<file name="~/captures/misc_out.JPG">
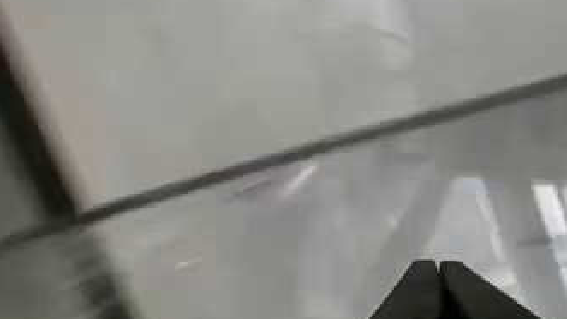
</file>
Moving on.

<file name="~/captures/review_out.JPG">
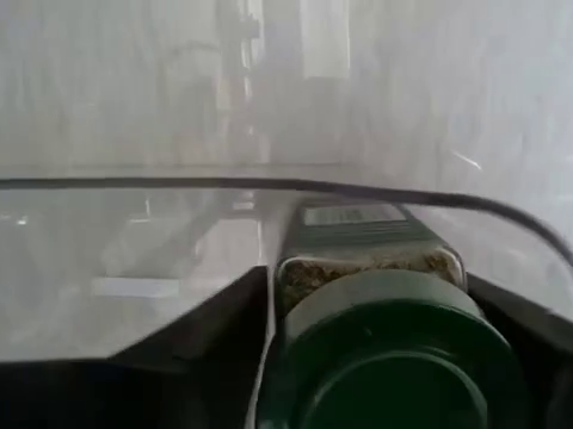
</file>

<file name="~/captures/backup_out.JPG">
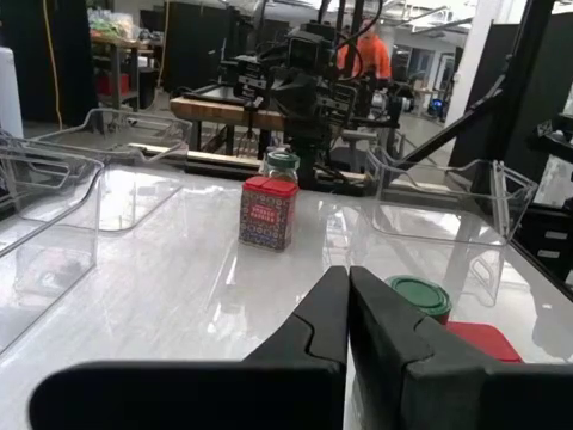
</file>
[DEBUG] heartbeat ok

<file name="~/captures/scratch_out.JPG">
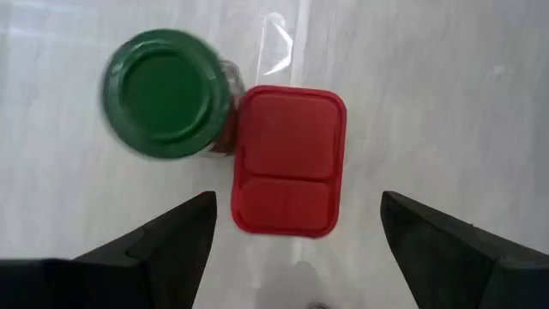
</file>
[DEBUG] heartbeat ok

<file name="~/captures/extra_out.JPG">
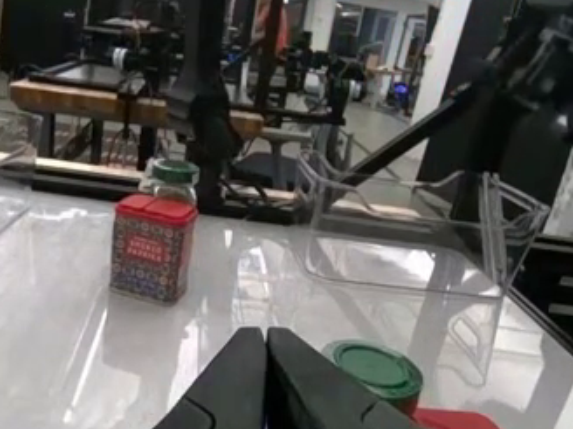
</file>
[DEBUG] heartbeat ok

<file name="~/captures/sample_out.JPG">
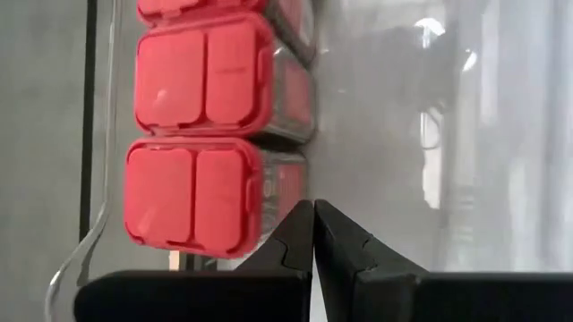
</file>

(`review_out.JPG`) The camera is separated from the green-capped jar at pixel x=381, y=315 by 6.5 cm.
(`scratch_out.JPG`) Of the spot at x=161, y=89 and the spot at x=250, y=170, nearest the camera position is the spot at x=161, y=89.
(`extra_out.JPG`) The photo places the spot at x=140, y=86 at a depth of 181.1 cm.
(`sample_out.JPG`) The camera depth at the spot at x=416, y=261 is 16.7 cm.
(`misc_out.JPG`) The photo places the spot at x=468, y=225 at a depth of 17.8 cm.
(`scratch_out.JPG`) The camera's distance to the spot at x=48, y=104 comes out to 19.7 cm.
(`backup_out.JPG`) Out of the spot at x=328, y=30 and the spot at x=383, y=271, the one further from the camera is the spot at x=328, y=30.
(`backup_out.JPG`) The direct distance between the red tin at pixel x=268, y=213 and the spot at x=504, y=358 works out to 31.5 cm.
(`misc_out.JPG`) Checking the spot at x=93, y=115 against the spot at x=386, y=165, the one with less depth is the spot at x=386, y=165.
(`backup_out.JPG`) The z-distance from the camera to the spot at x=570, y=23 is 195.8 cm.
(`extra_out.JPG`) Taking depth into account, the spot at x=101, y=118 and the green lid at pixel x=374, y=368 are 167.2 cm apart.
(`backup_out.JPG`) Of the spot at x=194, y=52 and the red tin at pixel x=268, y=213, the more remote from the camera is the spot at x=194, y=52.
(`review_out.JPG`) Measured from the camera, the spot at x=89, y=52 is 16.6 cm away.
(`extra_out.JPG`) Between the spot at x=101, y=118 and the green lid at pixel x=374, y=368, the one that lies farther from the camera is the spot at x=101, y=118.
